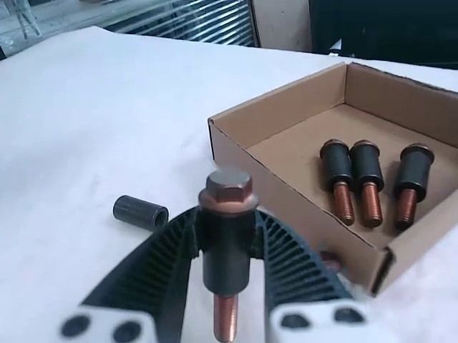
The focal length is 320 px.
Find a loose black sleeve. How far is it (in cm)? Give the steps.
Pixel: (139, 211)
Edge pixels: (136, 226), (144, 201)
Apparent size = sqrt((144 - 136)^2 + (226 - 201)^2) = 26 px
Physical size ≈ 1.8 cm
Distance = focal length * physical size / apparent size = 320 * 1.8 / 26 = 22.2 cm
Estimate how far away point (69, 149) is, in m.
0.32
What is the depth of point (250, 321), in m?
0.17
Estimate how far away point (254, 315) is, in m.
0.17
